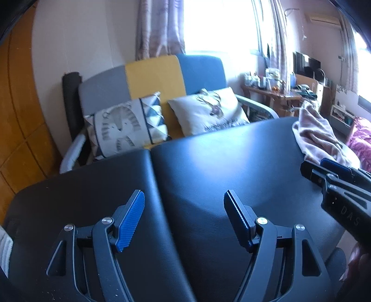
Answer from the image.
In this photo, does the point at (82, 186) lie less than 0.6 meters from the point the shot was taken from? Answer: yes
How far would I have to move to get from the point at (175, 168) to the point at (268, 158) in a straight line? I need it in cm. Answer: About 30.4 centimeters, straight-line.
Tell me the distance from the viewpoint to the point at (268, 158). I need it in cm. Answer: 40.5 centimeters or so.
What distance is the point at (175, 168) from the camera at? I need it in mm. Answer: Around 420 millimeters.
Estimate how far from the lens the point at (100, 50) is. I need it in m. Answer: Roughly 0.770 meters from the viewpoint.
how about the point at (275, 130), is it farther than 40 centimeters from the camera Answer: yes
